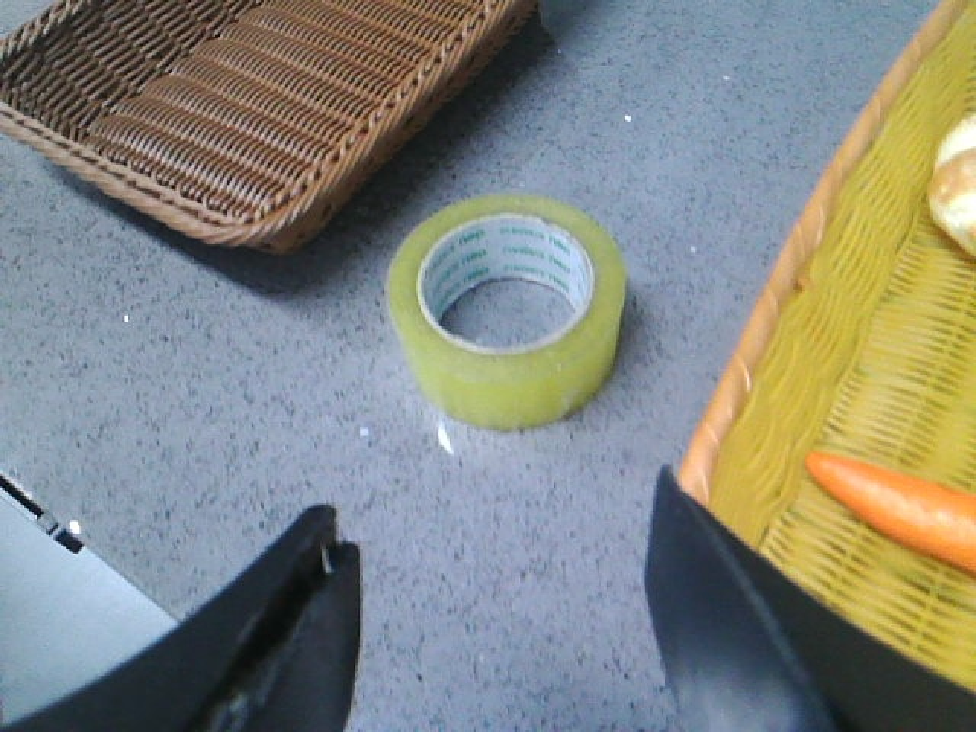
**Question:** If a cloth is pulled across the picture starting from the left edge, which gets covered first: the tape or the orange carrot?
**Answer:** the tape

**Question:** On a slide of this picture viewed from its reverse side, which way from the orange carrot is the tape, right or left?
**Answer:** right

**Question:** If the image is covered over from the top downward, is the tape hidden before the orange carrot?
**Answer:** yes

